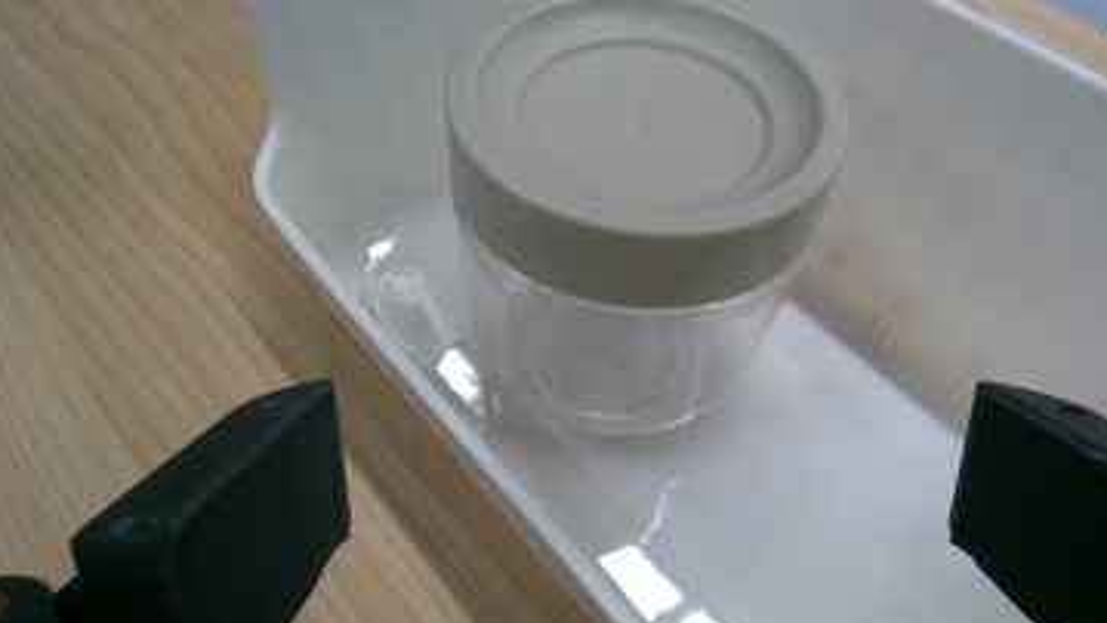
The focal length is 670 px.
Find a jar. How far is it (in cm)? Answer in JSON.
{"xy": [649, 118], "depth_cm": 13.6}
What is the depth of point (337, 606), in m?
0.16
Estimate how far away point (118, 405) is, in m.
0.19
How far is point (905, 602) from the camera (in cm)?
16.7
